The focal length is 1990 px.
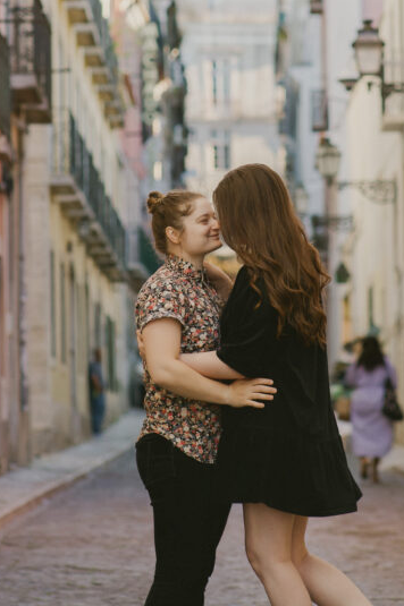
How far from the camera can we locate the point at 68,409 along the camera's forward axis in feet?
119

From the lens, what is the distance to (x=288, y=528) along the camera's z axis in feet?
21.3

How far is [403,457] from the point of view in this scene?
1193 inches

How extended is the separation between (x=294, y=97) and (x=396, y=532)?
212ft

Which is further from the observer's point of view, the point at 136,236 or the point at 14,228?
the point at 136,236

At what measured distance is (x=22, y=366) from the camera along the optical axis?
26736mm

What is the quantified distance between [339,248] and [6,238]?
34653mm

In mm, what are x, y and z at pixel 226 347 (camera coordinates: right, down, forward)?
(78, 142, 6370)

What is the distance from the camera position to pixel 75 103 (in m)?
39.3

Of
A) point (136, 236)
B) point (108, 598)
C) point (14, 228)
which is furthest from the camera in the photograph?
point (136, 236)

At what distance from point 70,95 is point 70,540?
2456 centimetres

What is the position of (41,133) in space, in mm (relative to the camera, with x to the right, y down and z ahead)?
(-2625, -2782, 32446)

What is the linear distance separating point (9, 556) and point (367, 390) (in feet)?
33.4

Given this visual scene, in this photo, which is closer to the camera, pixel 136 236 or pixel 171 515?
pixel 171 515

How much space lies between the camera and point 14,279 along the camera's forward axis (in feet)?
88.6

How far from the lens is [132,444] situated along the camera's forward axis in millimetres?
38281

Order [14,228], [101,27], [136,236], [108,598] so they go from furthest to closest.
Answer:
[136,236]
[101,27]
[14,228]
[108,598]

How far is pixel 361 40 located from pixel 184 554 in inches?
771

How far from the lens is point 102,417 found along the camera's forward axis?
4248cm

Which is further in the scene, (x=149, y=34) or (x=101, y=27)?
(x=149, y=34)

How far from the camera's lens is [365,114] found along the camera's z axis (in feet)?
152

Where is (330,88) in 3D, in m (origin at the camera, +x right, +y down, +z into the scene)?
(4.11, -6.84, 63.14)

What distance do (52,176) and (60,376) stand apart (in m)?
4.22
